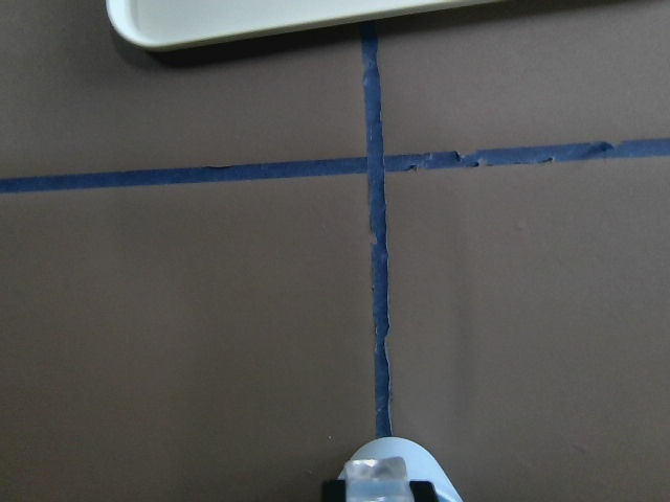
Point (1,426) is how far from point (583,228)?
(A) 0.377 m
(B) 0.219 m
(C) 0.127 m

A

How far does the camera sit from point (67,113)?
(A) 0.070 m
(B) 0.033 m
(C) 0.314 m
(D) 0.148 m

C

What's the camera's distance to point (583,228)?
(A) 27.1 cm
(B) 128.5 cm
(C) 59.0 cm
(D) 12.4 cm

A

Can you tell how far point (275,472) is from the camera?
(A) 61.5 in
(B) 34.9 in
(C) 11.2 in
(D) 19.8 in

C

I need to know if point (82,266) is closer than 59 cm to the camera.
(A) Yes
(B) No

A

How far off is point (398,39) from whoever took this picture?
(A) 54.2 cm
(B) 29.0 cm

B

